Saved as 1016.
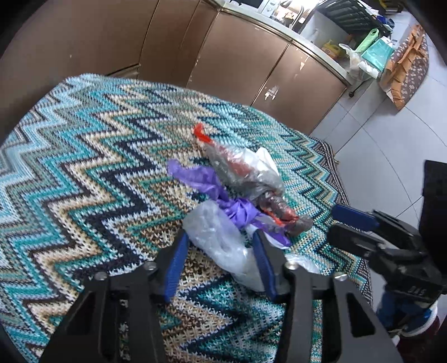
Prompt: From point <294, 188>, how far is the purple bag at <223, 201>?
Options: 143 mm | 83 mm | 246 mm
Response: 143 mm

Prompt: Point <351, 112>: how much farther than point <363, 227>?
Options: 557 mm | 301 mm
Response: 557 mm

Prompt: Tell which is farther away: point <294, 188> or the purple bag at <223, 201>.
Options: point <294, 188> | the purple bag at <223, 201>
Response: point <294, 188>

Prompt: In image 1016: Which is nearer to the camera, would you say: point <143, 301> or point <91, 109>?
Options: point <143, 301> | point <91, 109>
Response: point <143, 301>

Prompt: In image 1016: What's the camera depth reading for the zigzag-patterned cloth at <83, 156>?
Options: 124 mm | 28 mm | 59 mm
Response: 124 mm

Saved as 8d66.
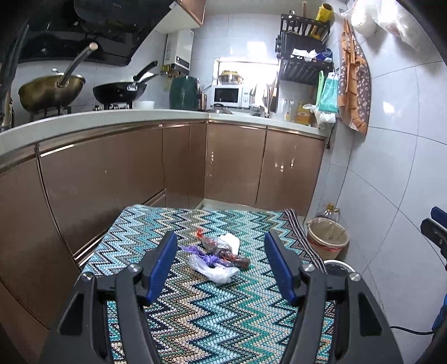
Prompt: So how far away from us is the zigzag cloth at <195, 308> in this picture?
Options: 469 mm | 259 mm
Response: 259 mm

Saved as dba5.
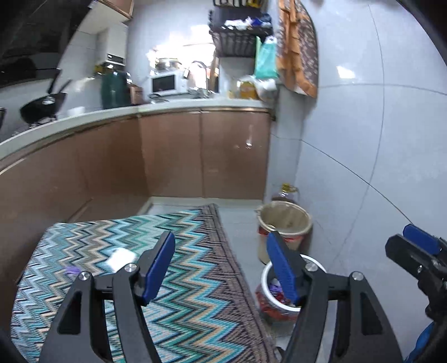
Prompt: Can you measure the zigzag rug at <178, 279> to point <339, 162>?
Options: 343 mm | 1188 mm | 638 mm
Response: 638 mm

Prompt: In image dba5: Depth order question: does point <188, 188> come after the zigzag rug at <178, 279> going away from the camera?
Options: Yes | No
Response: Yes

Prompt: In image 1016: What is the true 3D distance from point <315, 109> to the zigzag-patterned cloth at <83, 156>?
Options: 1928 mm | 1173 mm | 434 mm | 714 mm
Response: 1173 mm

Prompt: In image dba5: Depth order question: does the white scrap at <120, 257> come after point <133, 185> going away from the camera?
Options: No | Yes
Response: No

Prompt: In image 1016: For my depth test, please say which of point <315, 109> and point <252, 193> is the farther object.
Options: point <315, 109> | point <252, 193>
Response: point <315, 109>

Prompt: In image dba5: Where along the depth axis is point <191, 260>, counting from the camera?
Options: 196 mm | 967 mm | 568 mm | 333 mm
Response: 333 mm

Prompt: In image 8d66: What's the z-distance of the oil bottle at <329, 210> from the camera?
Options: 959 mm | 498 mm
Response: 959 mm

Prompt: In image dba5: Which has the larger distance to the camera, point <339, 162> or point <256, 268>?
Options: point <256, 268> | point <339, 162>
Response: point <256, 268>

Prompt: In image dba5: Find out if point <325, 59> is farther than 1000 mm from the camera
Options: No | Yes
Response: No

